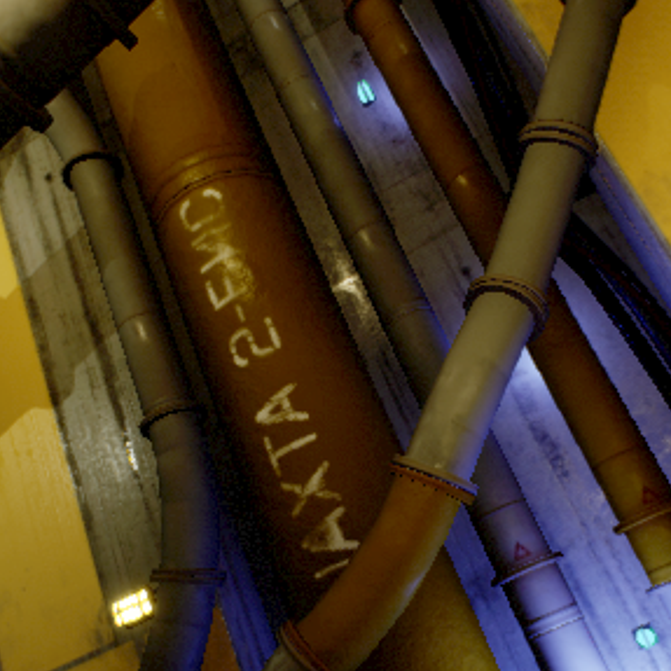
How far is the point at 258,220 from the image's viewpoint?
365 centimetres

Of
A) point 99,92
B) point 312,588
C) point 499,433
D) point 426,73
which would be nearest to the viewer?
point 312,588

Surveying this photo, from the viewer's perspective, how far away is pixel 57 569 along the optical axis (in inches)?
143

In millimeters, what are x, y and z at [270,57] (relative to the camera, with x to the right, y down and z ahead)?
(-354, -1498, 4230)

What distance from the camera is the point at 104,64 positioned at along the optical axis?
4.30 m

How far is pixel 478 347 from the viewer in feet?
8.84

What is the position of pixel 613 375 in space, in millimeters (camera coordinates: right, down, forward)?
(1310, 199, 3496)

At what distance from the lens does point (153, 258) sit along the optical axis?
181 inches

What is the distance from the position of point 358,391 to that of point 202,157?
1431 mm

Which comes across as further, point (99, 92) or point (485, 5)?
point (99, 92)

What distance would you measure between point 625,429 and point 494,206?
118cm

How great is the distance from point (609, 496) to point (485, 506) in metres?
0.50

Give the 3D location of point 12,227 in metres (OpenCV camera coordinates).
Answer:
(-1.86, -0.60, 4.42)

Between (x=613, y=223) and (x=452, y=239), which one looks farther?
(x=452, y=239)

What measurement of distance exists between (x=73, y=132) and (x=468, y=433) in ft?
9.11

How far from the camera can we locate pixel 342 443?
10.3ft

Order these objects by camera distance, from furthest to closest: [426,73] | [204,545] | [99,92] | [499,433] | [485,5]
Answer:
[99,92] > [485,5] > [426,73] > [499,433] > [204,545]

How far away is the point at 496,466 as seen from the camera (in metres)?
3.16

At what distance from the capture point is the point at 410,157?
422 centimetres

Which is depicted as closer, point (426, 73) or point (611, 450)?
point (611, 450)

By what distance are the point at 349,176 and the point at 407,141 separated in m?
0.61

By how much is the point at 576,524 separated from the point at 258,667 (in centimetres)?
160

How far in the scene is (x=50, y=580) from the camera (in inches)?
143
